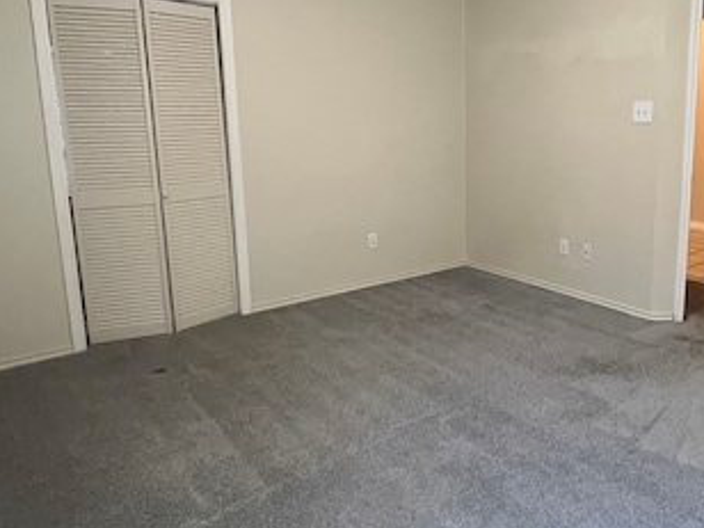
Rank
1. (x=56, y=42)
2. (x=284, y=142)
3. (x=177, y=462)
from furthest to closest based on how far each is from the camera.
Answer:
(x=284, y=142) → (x=56, y=42) → (x=177, y=462)

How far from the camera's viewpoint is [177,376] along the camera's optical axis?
3300 millimetres

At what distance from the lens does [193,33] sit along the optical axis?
12.0 ft

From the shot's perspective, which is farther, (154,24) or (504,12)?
(504,12)

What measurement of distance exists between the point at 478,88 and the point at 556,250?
1443mm

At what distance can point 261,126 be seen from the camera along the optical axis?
3.96 m

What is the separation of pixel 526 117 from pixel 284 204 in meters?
1.84

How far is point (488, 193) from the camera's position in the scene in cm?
470

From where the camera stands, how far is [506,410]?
2.65 meters

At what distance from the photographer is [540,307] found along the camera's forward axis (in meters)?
3.91

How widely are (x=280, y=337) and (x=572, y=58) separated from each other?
2.59m

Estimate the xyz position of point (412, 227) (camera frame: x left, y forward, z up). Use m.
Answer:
(-0.52, 4.75, 0.30)

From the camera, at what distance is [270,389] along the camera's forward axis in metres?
3.07

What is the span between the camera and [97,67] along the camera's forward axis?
342 cm

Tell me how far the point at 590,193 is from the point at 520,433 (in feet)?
6.53

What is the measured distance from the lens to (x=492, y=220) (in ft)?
15.4

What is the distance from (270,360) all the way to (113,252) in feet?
3.66

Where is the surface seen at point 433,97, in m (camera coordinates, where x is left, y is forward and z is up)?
(-0.67, 4.59, 1.32)

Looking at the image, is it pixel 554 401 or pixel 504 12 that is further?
pixel 504 12

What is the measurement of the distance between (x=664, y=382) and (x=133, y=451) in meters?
2.35

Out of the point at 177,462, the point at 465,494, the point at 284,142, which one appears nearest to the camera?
the point at 465,494

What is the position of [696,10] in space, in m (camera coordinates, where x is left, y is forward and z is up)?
(-1.97, 3.05, 1.45)
